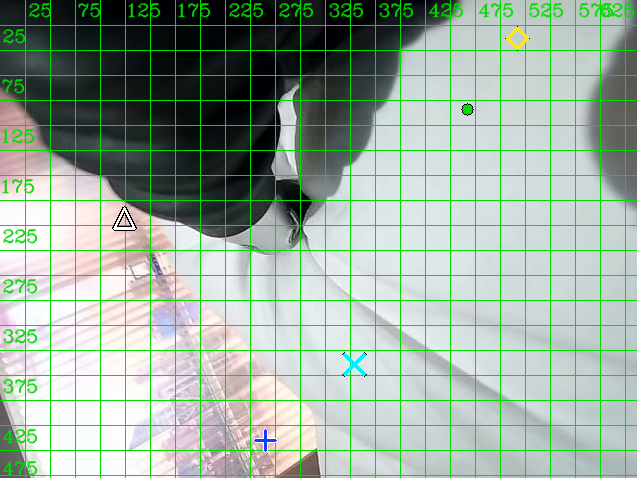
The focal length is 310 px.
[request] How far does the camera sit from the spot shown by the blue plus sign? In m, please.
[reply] 0.992
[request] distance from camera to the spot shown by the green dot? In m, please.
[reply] 0.082
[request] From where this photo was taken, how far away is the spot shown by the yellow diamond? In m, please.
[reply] 0.075
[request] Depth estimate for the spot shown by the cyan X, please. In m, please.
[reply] 0.105
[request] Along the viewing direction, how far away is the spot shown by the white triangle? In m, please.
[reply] 1.022
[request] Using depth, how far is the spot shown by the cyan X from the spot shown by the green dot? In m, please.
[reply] 0.082
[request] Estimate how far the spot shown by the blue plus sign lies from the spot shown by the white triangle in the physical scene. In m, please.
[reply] 0.839
